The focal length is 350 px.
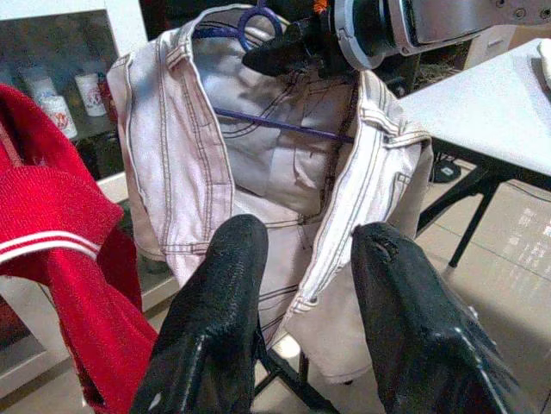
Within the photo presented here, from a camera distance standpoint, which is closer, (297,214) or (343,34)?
(343,34)

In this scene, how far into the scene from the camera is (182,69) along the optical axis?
302 millimetres

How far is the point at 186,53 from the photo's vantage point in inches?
11.53

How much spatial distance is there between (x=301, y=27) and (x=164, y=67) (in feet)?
0.431

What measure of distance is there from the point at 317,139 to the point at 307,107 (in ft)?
0.105

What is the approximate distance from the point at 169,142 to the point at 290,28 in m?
0.148

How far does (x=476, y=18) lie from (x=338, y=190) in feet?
0.468

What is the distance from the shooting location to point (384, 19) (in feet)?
0.764

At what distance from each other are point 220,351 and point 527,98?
59.5cm

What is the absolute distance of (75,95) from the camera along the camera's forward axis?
2.552 ft

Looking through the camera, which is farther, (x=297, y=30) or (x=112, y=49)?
(x=112, y=49)

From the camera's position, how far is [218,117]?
14.30 inches

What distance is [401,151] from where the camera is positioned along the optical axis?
312mm

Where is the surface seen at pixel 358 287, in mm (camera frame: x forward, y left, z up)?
(99, -23, -23)

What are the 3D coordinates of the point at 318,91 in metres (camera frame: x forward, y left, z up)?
(0.334, -0.038, 0.108)

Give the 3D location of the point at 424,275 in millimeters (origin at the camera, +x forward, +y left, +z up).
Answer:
(69, -29, -14)

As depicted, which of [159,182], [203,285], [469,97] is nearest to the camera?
[203,285]

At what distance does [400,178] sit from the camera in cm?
31.4

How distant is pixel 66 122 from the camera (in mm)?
714

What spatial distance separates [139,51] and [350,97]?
208mm

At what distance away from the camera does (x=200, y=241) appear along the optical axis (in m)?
0.333

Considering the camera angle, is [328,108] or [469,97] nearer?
[328,108]

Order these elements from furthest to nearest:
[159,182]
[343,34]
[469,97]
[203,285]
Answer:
[469,97] > [159,182] > [343,34] > [203,285]
